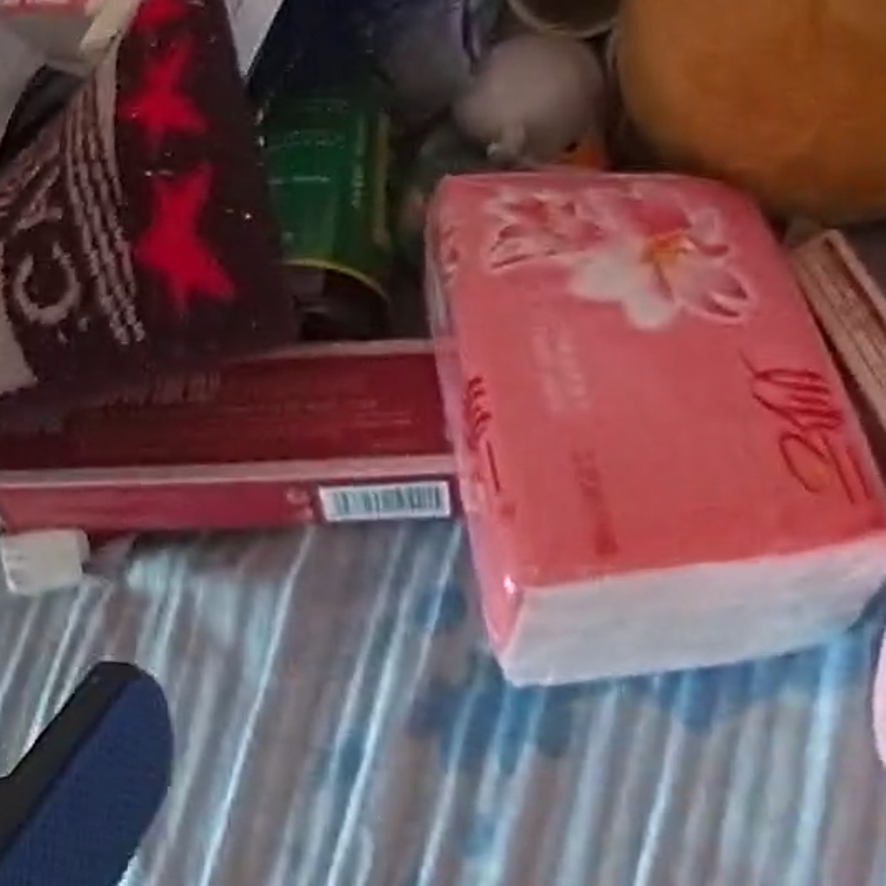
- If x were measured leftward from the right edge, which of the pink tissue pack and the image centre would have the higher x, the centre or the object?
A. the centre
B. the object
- A.
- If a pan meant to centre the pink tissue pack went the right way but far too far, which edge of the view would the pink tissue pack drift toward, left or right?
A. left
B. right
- A.
